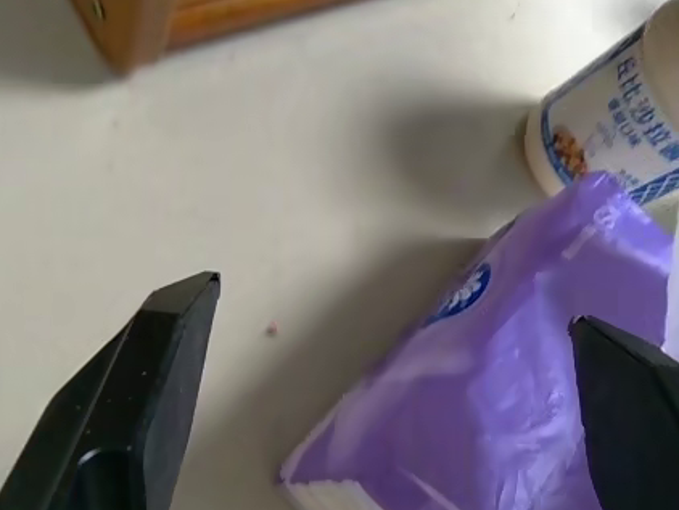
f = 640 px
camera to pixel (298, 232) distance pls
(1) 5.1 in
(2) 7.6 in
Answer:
2
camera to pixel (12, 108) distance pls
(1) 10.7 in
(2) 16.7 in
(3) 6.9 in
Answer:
3
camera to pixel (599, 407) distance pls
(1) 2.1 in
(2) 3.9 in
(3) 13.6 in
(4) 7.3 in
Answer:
2
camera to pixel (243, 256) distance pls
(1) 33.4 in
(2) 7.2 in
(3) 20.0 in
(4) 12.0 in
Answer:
2
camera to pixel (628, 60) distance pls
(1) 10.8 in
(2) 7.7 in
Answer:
2
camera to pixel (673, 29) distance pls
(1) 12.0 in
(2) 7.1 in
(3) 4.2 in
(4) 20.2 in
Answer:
2
